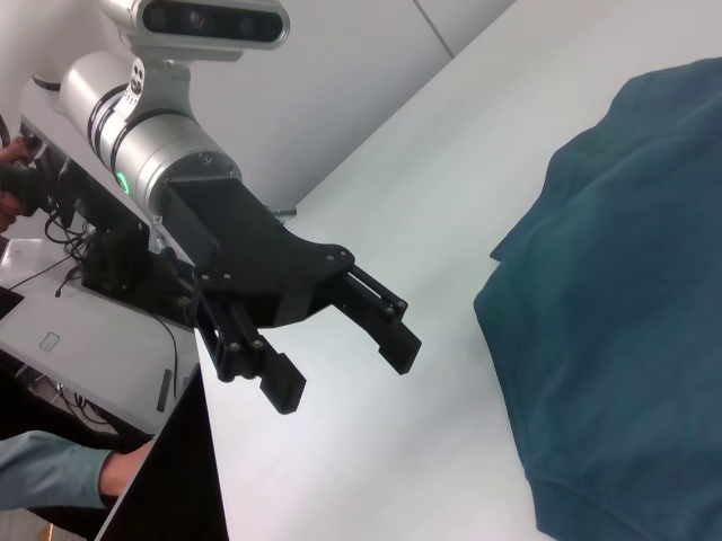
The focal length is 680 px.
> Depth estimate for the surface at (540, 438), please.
34.1 centimetres
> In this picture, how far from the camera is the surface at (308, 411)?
49.6 centimetres
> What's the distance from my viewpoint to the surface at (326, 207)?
72.6 centimetres
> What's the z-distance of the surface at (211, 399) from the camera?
60.7 centimetres
